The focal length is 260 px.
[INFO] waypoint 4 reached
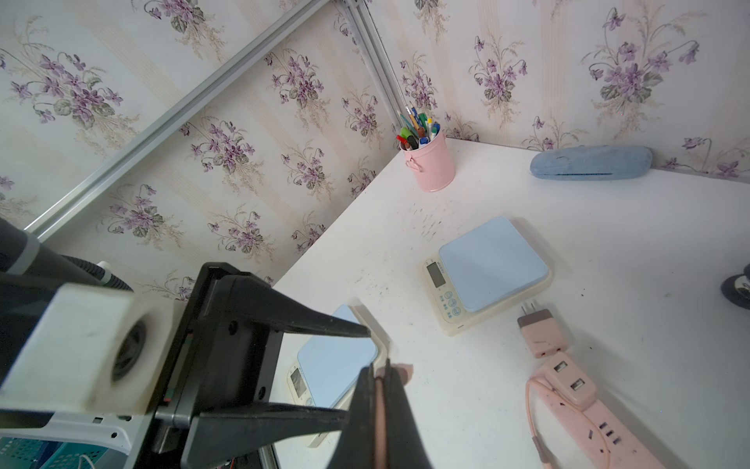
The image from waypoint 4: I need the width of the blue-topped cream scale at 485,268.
16.7 cm
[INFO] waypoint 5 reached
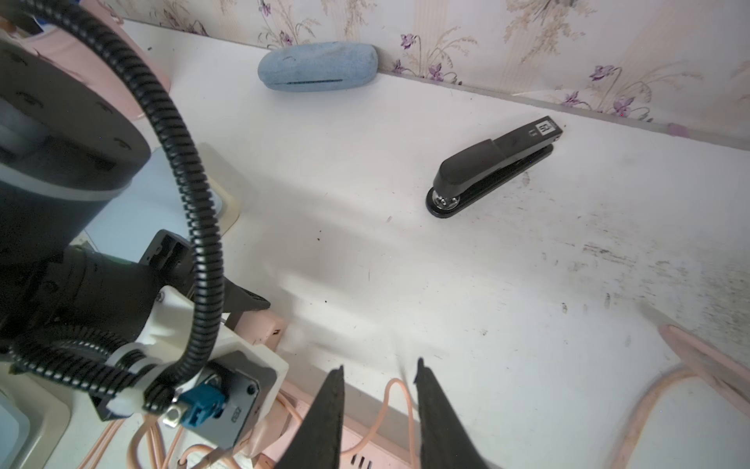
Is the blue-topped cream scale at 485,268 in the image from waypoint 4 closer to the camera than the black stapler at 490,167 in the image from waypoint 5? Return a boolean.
false
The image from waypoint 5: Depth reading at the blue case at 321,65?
33.2 cm
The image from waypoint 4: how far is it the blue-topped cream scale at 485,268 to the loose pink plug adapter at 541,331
10.7 cm
